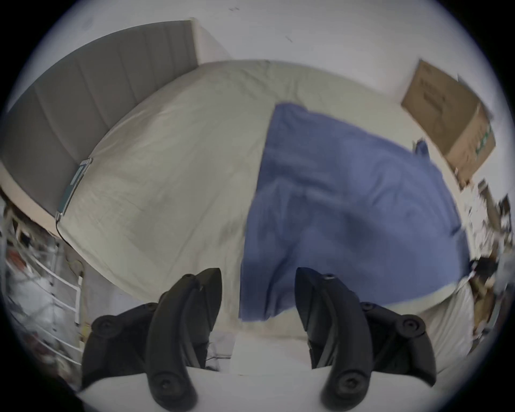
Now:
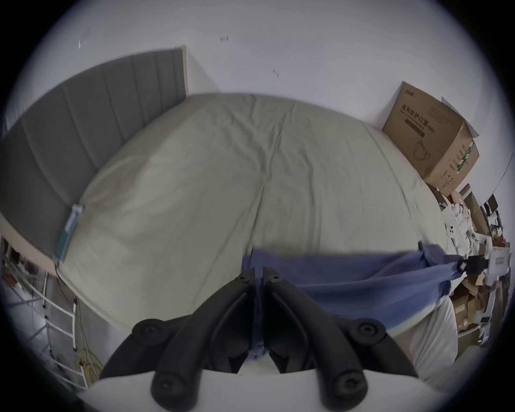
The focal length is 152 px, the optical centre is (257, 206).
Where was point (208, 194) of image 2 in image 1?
[221, 127]
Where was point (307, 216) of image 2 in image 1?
[328, 149]
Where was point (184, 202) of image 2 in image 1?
[195, 135]
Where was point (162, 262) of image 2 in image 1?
[163, 188]
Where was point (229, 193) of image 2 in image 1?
[244, 126]
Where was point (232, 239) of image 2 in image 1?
[246, 162]
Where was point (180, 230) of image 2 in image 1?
[188, 157]
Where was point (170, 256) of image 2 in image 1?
[173, 182]
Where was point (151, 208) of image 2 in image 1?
[159, 143]
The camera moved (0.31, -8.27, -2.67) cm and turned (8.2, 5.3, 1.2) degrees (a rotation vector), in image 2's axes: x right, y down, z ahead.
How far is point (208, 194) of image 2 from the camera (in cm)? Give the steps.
Match in image 1: (221, 127)
Lens distortion: too large to triangulate
Depth by eye ≈ 28.8 cm
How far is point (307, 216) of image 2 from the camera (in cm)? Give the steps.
Match in image 1: (328, 149)
Lens distortion: too large to triangulate
Depth by eye ≈ 28.1 cm
